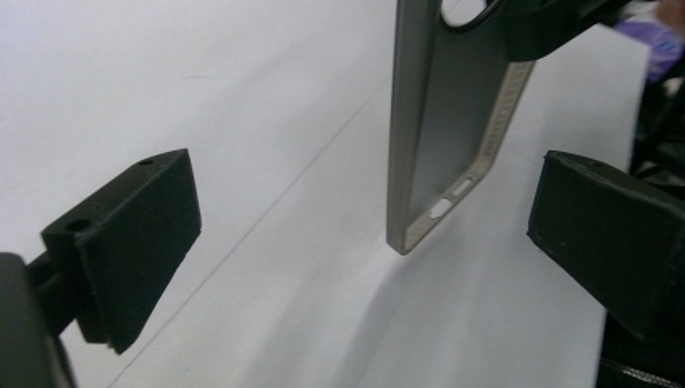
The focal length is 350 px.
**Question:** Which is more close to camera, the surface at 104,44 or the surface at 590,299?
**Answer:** surface at 590,299

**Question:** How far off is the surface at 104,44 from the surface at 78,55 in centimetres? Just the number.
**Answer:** 2.0

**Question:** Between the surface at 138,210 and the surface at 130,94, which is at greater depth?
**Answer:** surface at 130,94

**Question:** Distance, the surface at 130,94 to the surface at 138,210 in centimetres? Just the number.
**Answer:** 21.3

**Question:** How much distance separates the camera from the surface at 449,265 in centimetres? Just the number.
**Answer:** 21.1

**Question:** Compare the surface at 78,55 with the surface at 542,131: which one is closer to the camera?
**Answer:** surface at 78,55

